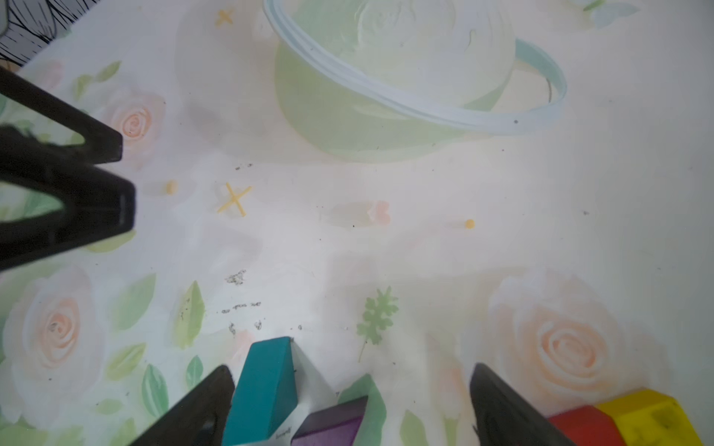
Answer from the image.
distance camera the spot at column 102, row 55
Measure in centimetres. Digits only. 27.6
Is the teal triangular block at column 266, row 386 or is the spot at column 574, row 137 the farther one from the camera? spot at column 574, row 137
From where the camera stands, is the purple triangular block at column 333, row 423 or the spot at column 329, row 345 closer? purple triangular block at column 333, row 423
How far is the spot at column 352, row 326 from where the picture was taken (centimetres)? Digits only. 16.8
